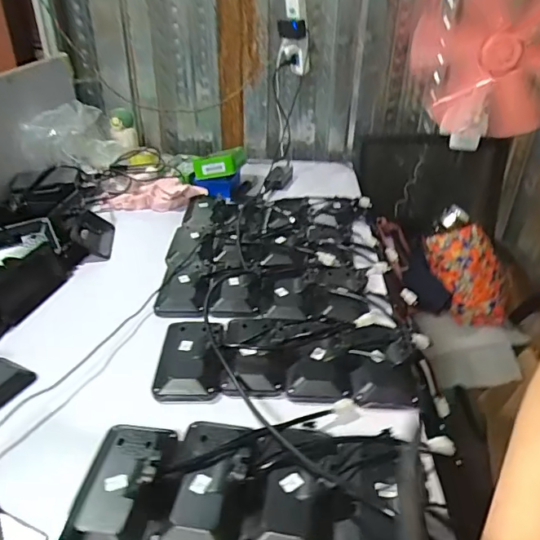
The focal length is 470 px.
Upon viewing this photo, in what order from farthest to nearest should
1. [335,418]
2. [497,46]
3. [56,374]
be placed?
[497,46] → [56,374] → [335,418]

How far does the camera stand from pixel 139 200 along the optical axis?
1.19 meters

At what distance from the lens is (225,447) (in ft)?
1.82

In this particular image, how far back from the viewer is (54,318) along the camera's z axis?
851mm

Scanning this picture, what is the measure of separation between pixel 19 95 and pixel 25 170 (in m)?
0.18

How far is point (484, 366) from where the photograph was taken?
1.24 m

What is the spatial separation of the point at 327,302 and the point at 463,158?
897 mm

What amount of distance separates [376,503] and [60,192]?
0.98 m

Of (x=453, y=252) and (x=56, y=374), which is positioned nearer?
(x=56, y=374)

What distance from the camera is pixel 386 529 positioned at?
478mm

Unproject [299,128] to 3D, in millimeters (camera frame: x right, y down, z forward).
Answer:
(98, -467, 1567)

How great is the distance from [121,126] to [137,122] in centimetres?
8.6

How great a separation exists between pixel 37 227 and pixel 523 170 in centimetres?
141.5

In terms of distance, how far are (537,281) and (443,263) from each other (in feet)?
1.85

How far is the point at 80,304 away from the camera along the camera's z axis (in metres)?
0.90

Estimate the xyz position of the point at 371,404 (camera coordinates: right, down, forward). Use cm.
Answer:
(13.7, 18.1, 64.0)

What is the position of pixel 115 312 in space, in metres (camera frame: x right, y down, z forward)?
(-0.307, 0.083, 0.942)

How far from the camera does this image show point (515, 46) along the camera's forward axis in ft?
3.72

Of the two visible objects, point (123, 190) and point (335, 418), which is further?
point (123, 190)

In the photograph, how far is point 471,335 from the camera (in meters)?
1.29

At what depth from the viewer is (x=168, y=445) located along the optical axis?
57.2 centimetres

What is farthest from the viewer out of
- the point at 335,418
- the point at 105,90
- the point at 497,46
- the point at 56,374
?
the point at 105,90

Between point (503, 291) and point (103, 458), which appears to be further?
point (503, 291)
